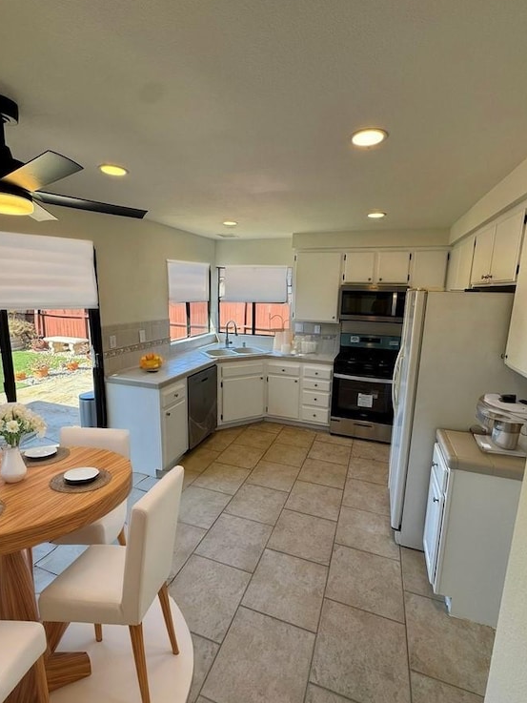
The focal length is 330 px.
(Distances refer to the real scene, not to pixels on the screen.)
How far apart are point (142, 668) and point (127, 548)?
509 millimetres

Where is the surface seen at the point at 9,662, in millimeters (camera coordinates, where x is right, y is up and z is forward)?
(-831, -1012, 1081)

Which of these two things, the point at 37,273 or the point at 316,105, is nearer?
the point at 316,105

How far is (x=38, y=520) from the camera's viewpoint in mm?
1303

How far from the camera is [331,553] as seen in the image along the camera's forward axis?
2.25 meters

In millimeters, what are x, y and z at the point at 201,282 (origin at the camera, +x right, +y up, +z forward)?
(-903, 1004, 4755)

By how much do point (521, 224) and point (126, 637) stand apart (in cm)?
306

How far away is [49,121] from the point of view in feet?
4.72

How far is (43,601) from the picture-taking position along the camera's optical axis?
53.0 inches

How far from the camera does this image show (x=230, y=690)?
1457mm

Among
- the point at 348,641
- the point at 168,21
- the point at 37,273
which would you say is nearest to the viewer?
the point at 168,21

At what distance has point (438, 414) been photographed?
218 centimetres

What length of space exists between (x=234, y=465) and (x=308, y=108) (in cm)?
295

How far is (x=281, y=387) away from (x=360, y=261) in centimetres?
183

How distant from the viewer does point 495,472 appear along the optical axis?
1715mm

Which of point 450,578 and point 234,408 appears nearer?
point 450,578

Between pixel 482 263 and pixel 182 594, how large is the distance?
3.01 metres

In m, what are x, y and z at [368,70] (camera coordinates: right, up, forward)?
(0.35, 0.93, 1.08)

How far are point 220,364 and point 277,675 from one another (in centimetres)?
278

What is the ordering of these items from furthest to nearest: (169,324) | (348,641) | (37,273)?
(169,324)
(37,273)
(348,641)

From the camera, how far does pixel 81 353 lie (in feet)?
9.98

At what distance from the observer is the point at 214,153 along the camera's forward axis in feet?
5.76

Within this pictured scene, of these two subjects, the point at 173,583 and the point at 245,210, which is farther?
the point at 245,210
